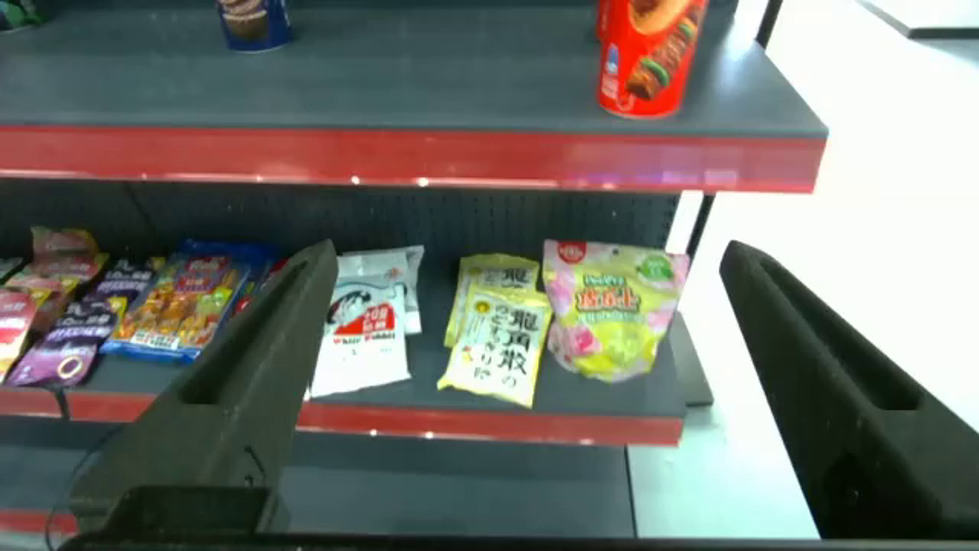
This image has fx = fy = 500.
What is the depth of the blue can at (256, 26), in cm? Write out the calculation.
Physical size ~ 6.2 cm
Endpoints: (222, 26), (289, 26)
Size in pixels = 289 - 222 = 67 px
Distance = focal length * physical size / size in pixels = 500 * 6.2 / 67 = 46.3 cm
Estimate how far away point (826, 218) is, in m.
1.837
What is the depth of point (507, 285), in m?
0.827
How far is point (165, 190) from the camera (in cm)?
82.2
